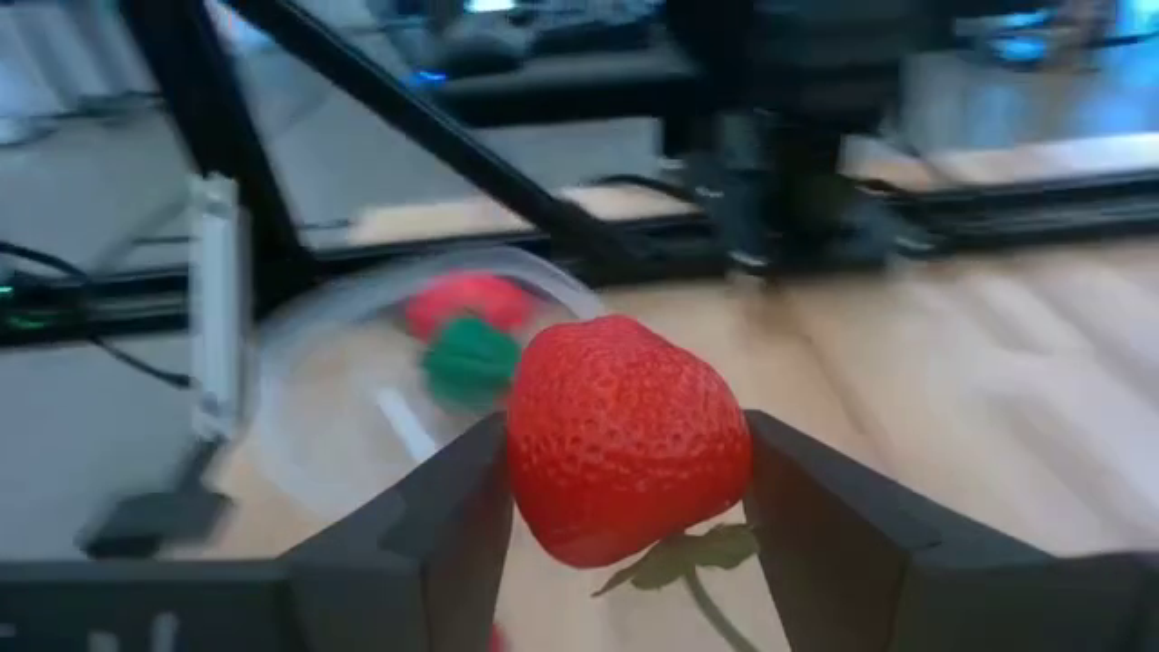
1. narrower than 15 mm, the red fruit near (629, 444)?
no
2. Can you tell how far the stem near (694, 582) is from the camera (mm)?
approximately 230 mm
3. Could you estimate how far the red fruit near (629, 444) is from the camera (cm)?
approximately 8.3 cm
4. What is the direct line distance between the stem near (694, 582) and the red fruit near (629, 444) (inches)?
approximately 6.8 in
